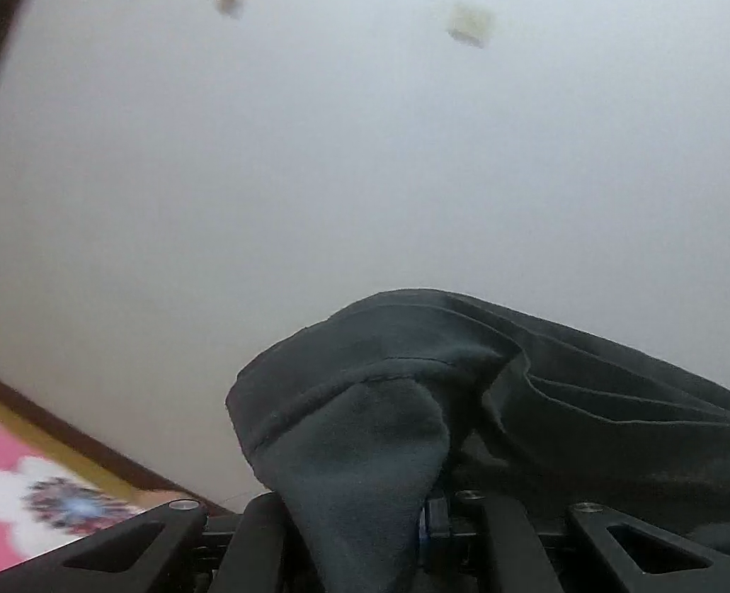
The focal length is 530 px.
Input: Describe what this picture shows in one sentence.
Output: A bunched dark grey cloth is between the black fingers of a gripper in front of a whitish wall, with a blurry pink floral-patterned item at the lower left.
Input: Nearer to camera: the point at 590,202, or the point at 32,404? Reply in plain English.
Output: The point at 590,202.
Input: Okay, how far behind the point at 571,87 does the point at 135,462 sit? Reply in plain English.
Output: 0.26m, approximately.
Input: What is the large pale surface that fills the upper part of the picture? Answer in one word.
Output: Wall
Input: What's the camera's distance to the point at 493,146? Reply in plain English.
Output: 1.15m from the camera.
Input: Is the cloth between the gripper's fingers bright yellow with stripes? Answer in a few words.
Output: No, it's plain dark grey.
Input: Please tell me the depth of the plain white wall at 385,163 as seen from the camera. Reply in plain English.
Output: Somewhere near 1.20m.
